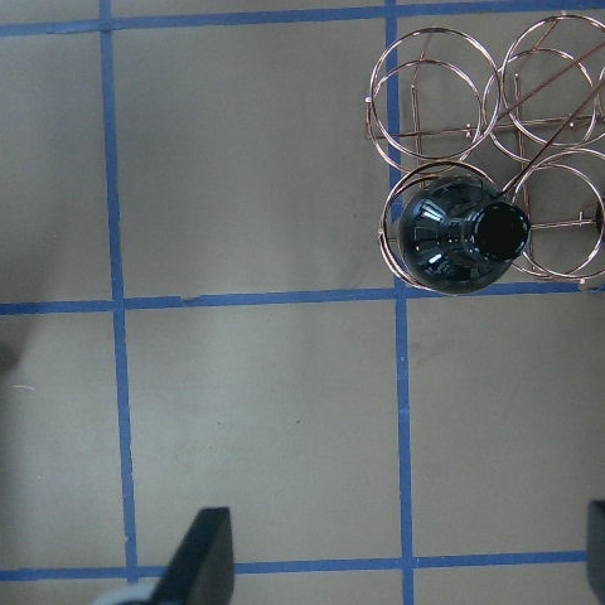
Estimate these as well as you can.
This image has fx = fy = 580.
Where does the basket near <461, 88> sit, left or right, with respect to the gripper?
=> Pretty sure it's right.
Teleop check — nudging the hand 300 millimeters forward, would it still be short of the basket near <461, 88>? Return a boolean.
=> true
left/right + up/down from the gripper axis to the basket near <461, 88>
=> It's 72 millimeters to the right and 208 millimeters up.
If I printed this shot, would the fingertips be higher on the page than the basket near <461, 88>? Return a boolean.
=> False.
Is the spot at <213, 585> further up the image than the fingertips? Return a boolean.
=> False.
